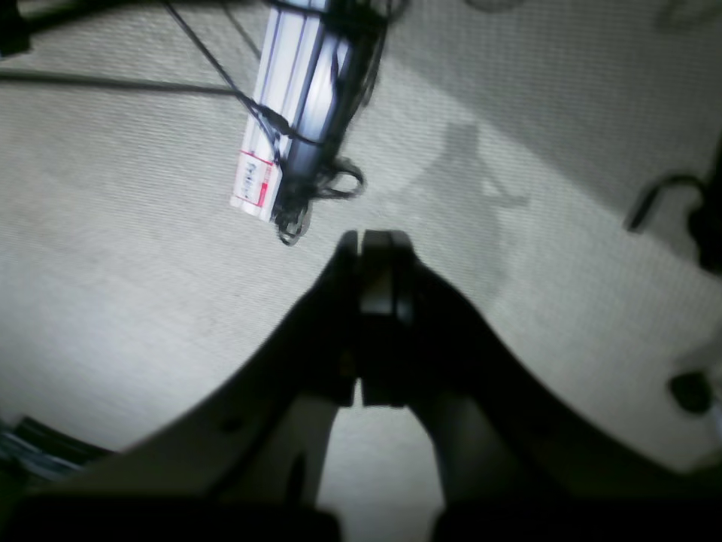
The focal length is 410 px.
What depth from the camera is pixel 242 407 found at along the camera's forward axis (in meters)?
0.06

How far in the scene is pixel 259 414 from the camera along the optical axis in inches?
2.43

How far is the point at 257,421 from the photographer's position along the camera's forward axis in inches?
2.37

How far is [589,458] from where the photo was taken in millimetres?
51
